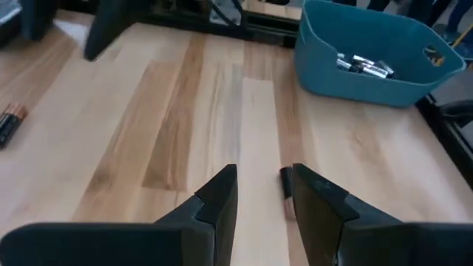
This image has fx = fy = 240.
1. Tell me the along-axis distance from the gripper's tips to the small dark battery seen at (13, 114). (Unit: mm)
126
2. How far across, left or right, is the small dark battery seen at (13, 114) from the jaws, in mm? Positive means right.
-232
